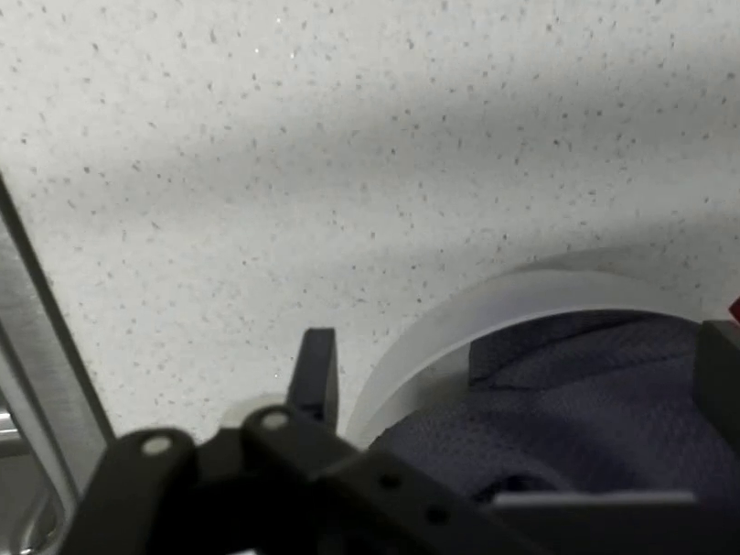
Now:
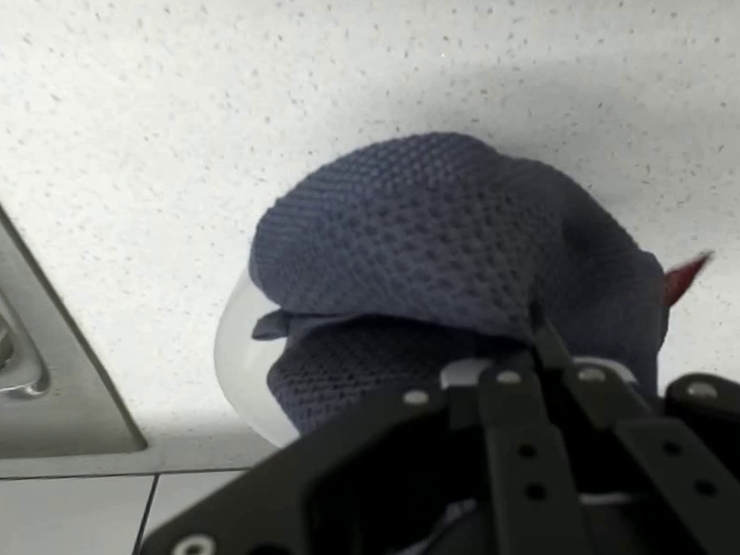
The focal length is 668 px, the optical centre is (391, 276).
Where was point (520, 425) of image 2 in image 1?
on the gripper
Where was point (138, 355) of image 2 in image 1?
hidden
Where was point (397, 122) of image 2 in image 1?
[504, 226]
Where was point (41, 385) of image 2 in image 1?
out of view
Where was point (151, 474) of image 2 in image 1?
out of view
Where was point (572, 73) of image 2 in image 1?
[677, 166]
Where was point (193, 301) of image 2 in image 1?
hidden
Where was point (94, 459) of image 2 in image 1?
out of view
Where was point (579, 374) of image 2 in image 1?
on the gripper
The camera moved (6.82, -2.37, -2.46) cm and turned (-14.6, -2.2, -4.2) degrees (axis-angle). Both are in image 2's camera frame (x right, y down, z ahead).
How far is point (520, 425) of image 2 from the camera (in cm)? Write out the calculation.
Same point in image 1: it moves with the camera, so can't triangulate
Depth ≈ 10.3 cm
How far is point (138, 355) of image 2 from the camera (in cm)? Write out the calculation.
Same point in image 1: hidden, so can't triangulate
Depth ≈ 45.7 cm
